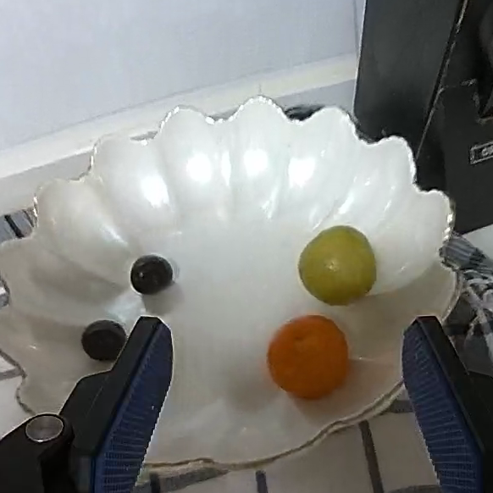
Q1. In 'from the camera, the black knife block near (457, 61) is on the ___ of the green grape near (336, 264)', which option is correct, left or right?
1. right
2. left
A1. 1

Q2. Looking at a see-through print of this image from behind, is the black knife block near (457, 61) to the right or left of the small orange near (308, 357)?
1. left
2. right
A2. 1

